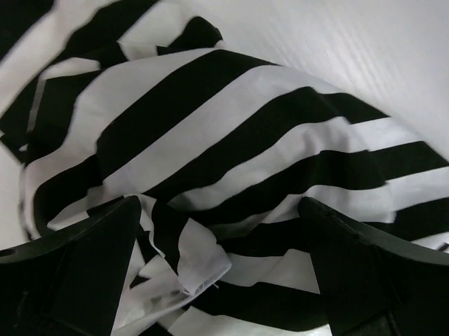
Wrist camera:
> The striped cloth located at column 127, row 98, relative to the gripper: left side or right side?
Left
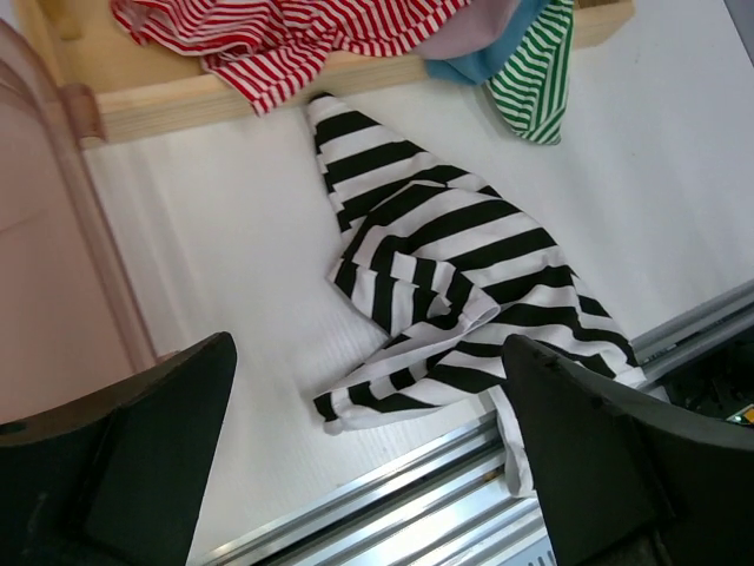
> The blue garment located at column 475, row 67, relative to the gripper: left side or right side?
Right
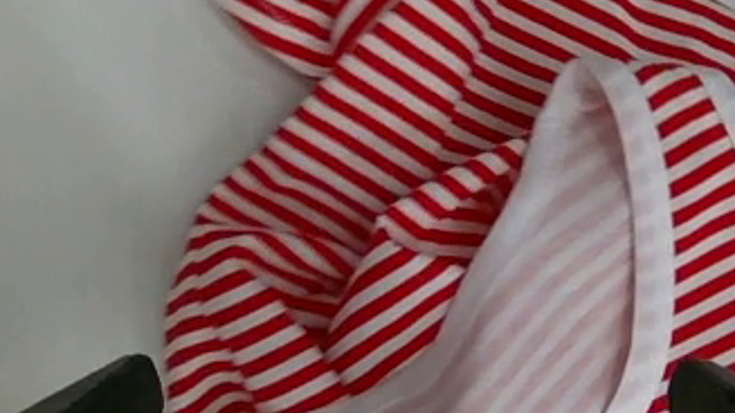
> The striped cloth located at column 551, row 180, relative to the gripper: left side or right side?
Right
